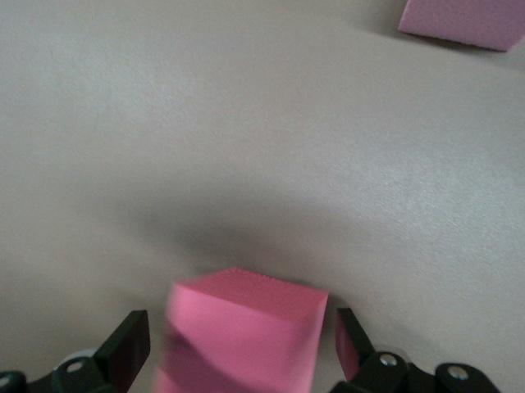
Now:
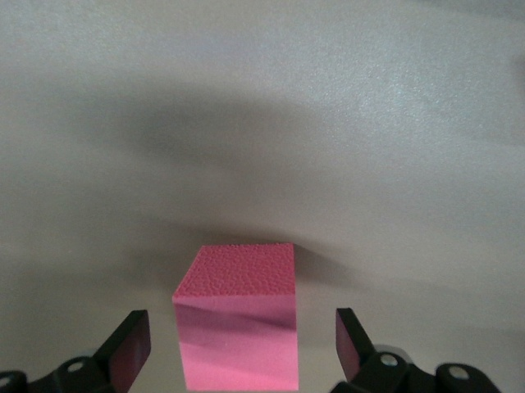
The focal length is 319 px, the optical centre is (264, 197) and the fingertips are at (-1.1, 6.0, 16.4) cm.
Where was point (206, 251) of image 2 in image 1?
[234, 271]
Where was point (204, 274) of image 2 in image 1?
[220, 283]
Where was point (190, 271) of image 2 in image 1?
[209, 277]
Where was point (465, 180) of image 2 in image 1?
out of view
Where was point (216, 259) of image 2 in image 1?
[240, 278]
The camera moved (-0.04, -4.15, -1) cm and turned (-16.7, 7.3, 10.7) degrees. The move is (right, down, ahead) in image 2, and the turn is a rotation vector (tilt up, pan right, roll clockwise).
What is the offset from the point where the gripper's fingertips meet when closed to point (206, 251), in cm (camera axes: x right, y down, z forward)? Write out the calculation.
In image 1: (234, 271)
Lens distortion: small
With the camera's turn undone = (234, 271) rotated by (16.7, -7.3, -10.7) degrees = (199, 186)
Parallax in y = 186 - 251 = -65 px
Pixels from centre = 186 - 197 = -11 px
Depth = (focal length * move down - pixels from centre * move ahead) / parallax = (319 * (-4.15) - (-11) * (-1)) / (-65) = (-1323.85 - 11) / (-65) = -1334.85 / (-65) = 20.5 cm
Right of the camera = (x - centre x) * depth / focal length = (206 - 264) * 20.5 / 319 = -3.7 cm
Down from the camera = (y - centre y) * depth / focal length = (251 - 197) * 20.5 / 319 = 3.5 cm
Offset = (right, down, depth) - fingertips = (-3.7, 3.5, 20.5) - (-1.1, 6.0, 16.4) = (-2.6, -2.5, 4.1) cm
If I closed now, would that point be between the fingertips? no
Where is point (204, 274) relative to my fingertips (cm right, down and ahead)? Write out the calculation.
In image 1: (220, 283)
Lens distortion: small
With the camera's turn undone = (220, 283) rotated by (16.7, -7.3, -10.7) degrees = (188, 200)
Parallax in y = 200 - 274 = -74 px
Pixels from centre = 200 - 197 = 3 px
Depth = (focal length * move down - pixels from centre * move ahead) / parallax = (319 * (-4.15) - 3 * (-1)) / (-74) = (-1323.85 - (-3)) / (-74) = -1320.85 / (-74) = 17.8 cm
Right of the camera = (x - centre x) * depth / focal length = (204 - 264) * 17.8 / 319 = -3.3 cm
Down from the camera = (y - centre y) * depth / focal length = (274 - 197) * 17.8 / 319 = 4.3 cm
Offset = (right, down, depth) - fingertips = (-3.3, 4.3, 17.8) - (-1.1, 6.0, 16.4) = (-2.2, -1.7, 1.4) cm
If I closed now, would that point be between the fingertips? no
